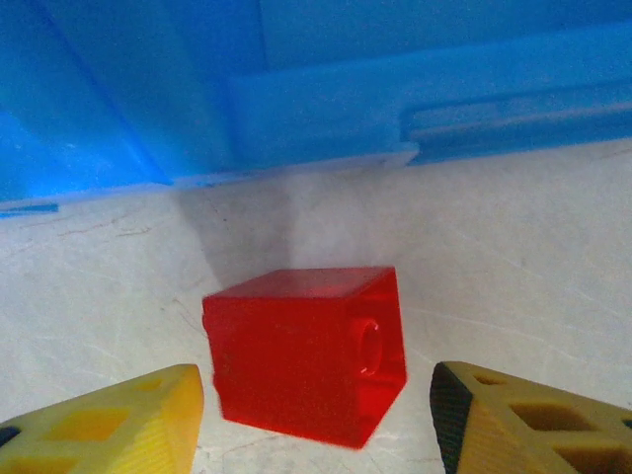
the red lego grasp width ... 5 cm
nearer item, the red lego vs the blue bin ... the blue bin
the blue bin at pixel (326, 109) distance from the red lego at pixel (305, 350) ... 5 cm
